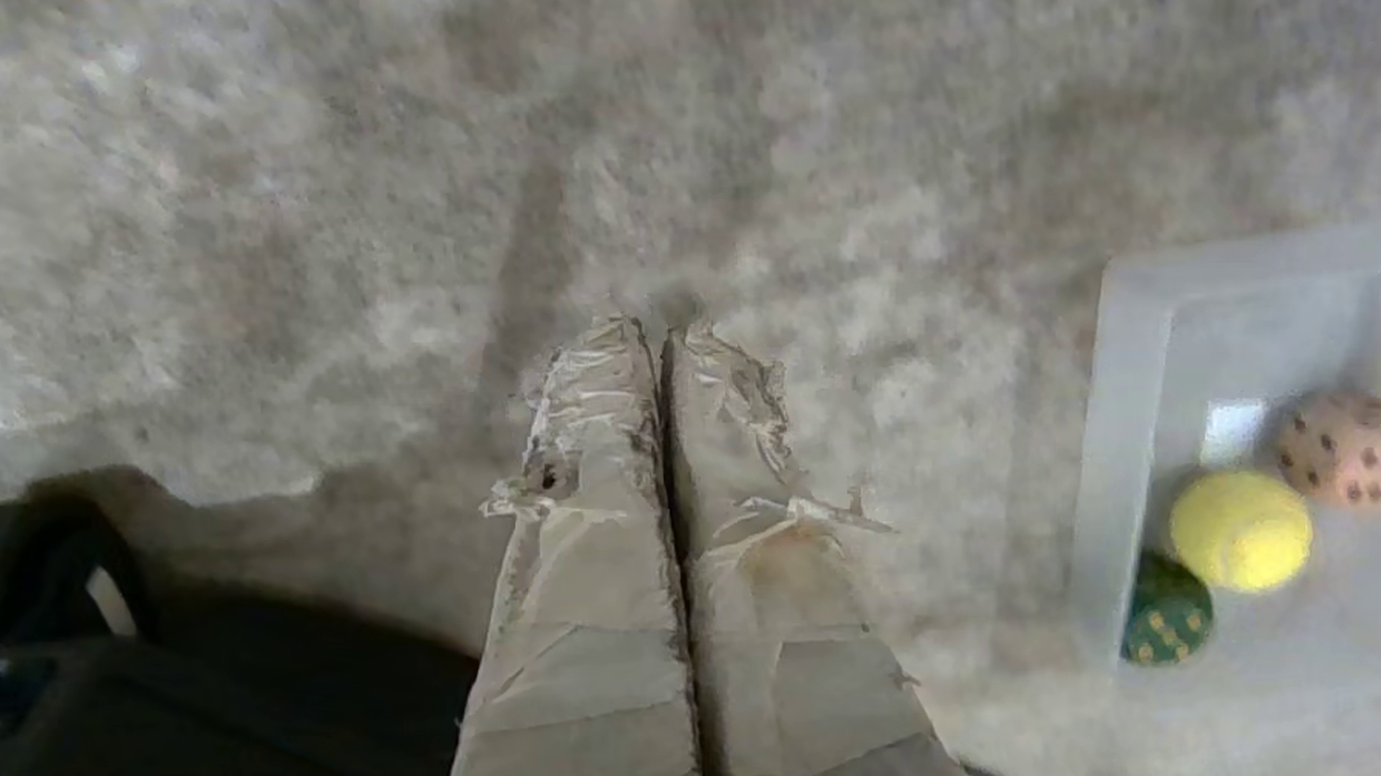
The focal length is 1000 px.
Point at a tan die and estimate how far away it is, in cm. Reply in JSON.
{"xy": [1355, 446], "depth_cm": 51.6}
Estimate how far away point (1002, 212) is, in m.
0.505
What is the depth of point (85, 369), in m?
0.548
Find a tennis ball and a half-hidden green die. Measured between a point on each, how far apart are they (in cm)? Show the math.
Tennis ball: pixel (1241, 531), depth ≈ 53.6 cm
Half-hidden green die: pixel (1164, 611), depth ≈ 56.3 cm
Gap across the image ≈ 5.5 cm
Depth gap = 56.3 - 53.6 = 2.7 cm
Total distance = √(gap across the image² + depth gap²) = √(5.5² + 2.7²) = 6.1 cm
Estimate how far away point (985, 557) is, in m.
0.611
